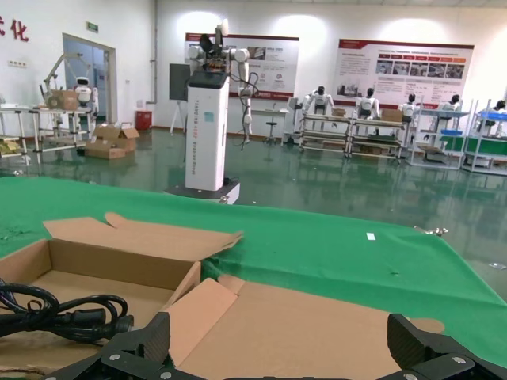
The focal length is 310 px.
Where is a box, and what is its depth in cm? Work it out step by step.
Pixel: (390, 115)
Endpoints: (382, 114), (402, 116)
Size in the image = sqrt((402 - 382)^2 + (116 - 114)^2) = 20 px
True size ≈ 38.6 cm
Depth = focal length * true size / size in the image = 310 * 38.6 / 20 = 598.3 cm
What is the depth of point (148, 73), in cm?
708.0
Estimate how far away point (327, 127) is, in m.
6.490
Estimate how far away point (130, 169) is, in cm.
429.5
